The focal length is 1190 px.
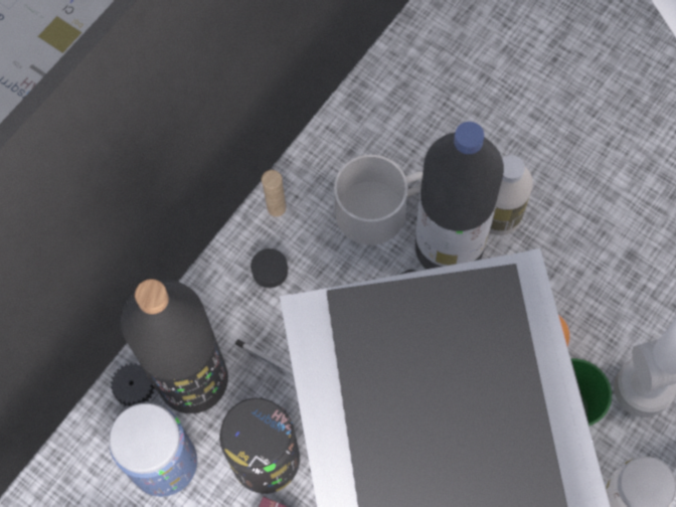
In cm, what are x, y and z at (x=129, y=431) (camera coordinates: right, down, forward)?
(-22.6, 19.2, 129.3)

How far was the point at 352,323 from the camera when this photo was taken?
104.4 cm

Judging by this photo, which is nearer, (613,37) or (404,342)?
(404,342)

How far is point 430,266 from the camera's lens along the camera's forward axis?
148.5 cm

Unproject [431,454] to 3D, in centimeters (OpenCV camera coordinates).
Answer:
(7.8, 16.8, 100.0)

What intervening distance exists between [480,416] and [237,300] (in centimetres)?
55.0

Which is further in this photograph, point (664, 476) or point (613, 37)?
point (613, 37)

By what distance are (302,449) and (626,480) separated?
0.384 metres

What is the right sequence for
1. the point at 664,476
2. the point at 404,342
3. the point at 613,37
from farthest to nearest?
the point at 613,37 > the point at 664,476 > the point at 404,342

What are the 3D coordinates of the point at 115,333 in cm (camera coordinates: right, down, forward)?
(-33.1, 11.9, 177.8)

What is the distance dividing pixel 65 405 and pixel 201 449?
0.423 m

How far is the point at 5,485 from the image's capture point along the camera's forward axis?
1.753m

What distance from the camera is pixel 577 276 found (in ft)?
4.919

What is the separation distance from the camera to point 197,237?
184.4cm

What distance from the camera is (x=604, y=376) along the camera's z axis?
1373mm

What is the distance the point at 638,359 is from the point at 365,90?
52.6 cm

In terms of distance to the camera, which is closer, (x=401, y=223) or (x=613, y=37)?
(x=401, y=223)

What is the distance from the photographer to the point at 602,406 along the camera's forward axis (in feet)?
4.531

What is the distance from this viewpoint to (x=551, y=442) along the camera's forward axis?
1002mm

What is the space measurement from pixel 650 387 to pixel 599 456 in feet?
0.461

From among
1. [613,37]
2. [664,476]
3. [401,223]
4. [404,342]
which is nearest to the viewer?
[404,342]

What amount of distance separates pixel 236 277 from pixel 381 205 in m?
0.207

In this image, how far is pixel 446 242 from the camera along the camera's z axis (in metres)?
1.394
